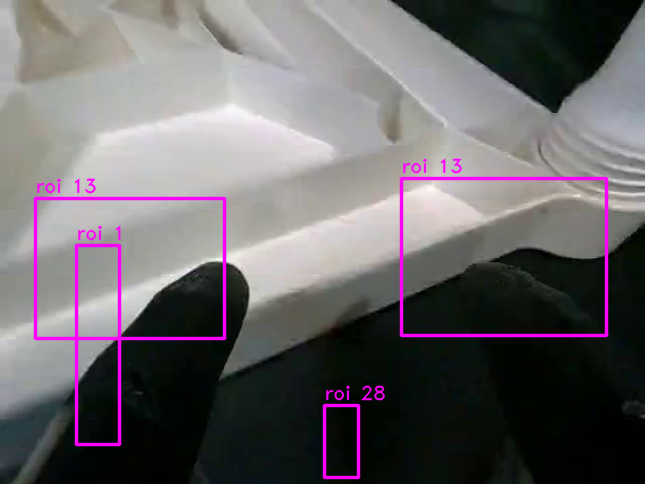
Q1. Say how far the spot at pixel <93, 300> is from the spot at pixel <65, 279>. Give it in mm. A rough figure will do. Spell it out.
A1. fourteen millimetres

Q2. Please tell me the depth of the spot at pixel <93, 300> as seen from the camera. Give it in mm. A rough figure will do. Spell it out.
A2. one hundred sixty-nine millimetres

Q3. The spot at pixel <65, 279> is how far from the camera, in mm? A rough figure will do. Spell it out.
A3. one hundred sixty-five millimetres

